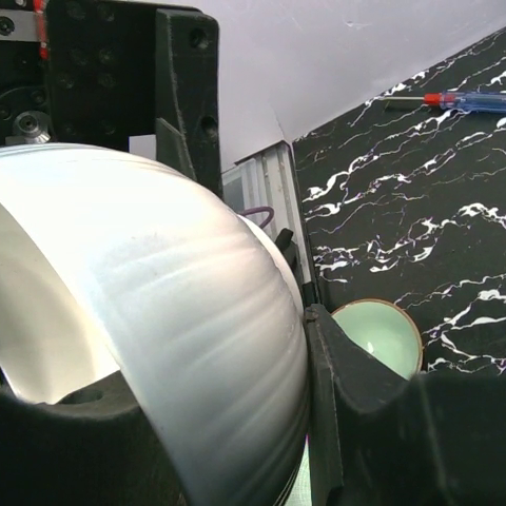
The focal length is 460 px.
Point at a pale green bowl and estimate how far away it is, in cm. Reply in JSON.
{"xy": [376, 326], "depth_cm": 47.6}
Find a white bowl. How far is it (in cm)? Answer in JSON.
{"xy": [122, 276], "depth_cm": 7.1}
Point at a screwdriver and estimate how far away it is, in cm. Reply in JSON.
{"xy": [467, 100], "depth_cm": 57.6}
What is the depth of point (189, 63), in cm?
16.8
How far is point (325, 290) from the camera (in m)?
0.585
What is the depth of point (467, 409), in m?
0.033
